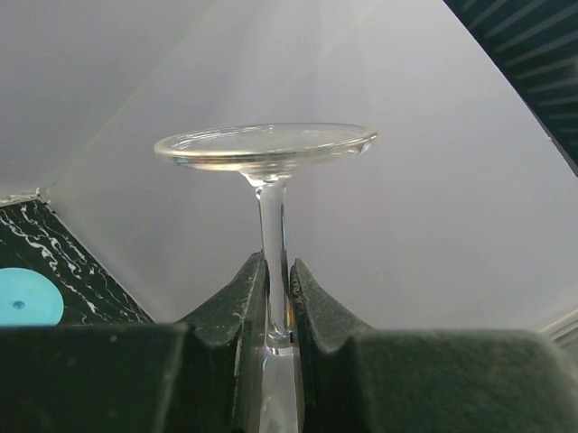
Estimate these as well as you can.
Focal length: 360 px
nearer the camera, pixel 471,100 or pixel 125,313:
Pixel 471,100.
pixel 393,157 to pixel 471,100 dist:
18.1 centimeters.
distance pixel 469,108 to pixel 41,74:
79.0 centimeters.
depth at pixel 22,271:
34.3 centimeters.
